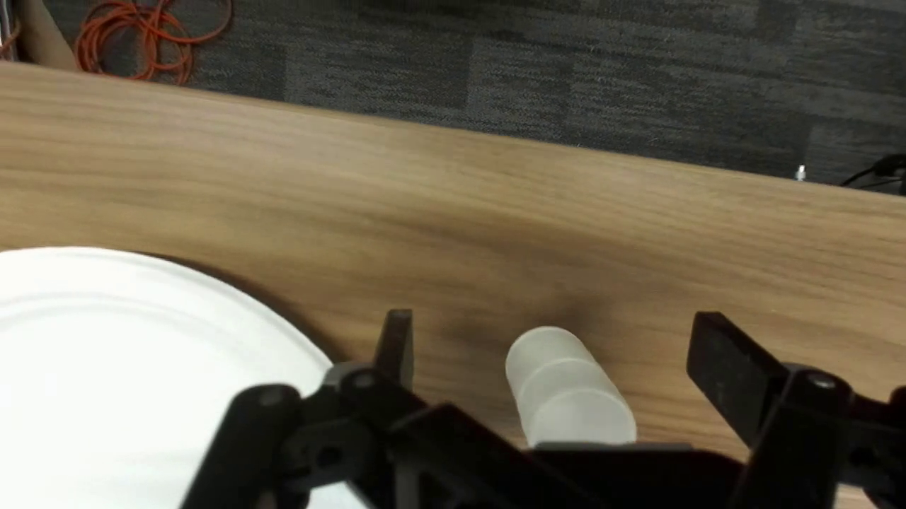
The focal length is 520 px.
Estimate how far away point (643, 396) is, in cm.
21.3
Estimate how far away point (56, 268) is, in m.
0.18
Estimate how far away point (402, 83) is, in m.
1.21
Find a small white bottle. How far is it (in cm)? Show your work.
Location: (577, 406)
Endpoints: (516, 405), (609, 377)
Size in pixels = √((609 − 516)² + (405 − 377)²) = 97 px
True size ≈ 3.0 cm
Depth = focal length × true size ÷ size in pixels = 520 × 3.0 ÷ 97 = 16.1 cm
